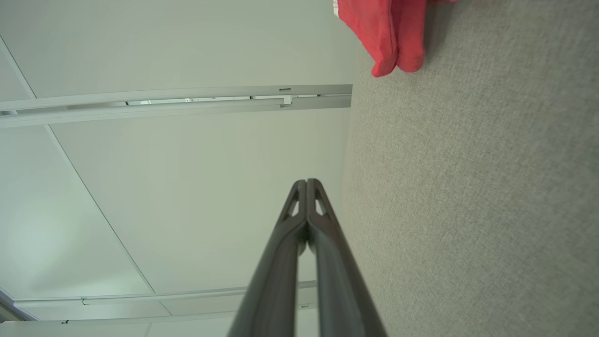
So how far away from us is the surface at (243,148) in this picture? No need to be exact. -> 74 cm
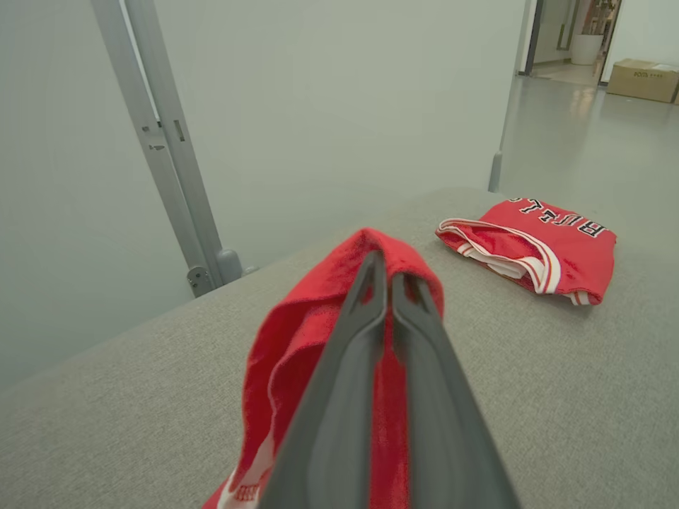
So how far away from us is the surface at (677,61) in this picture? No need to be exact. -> 237 cm
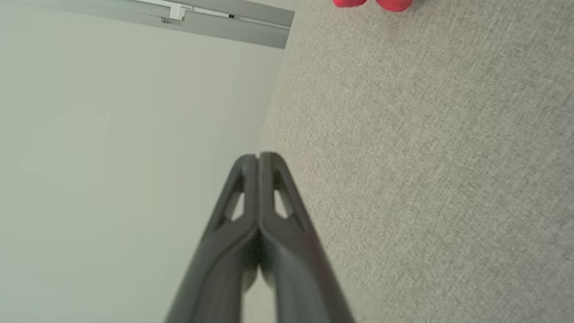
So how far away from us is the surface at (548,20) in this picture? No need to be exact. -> 16 cm
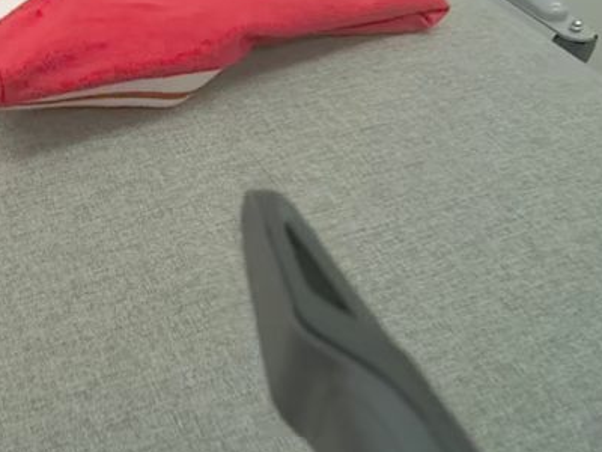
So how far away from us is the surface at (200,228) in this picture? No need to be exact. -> 24 cm
